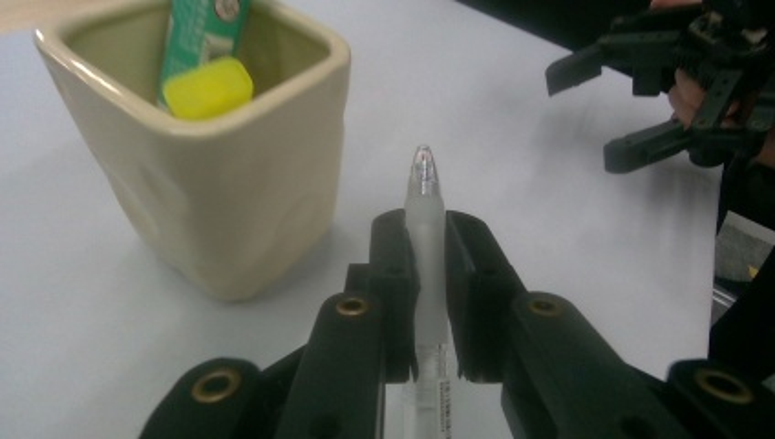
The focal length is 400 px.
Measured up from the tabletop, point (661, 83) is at 66 mm.
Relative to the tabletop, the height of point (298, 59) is 93 mm.
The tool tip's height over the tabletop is 95 mm.
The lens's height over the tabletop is 185 mm.
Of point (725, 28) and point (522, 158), point (725, 28) is higher.
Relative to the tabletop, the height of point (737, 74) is 102 mm.
